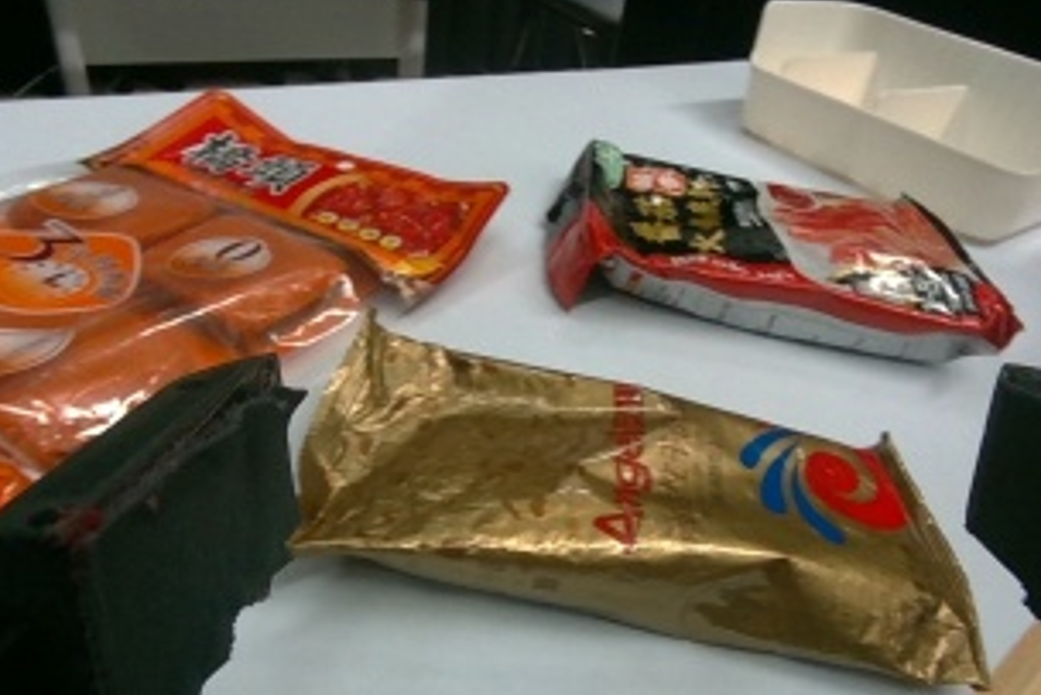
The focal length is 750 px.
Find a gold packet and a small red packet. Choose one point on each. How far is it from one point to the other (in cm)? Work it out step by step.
Gold packet: at (642, 508), depth ≈ 19.9 cm
Small red packet: at (333, 186), depth ≈ 35.9 cm
Gap in the image plane ≈ 18.1 cm
Depth gap = 35.9 − 19.9 = 16.0 cm
Distance = √(gap in the image plane² + depth gap²) = √(18.1² + 16.0²) = 24.2 cm
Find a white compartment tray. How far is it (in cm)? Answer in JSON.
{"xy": [943, 111], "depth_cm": 55.2}
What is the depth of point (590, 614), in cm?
20.5
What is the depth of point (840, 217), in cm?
37.5
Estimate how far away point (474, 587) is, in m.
0.193
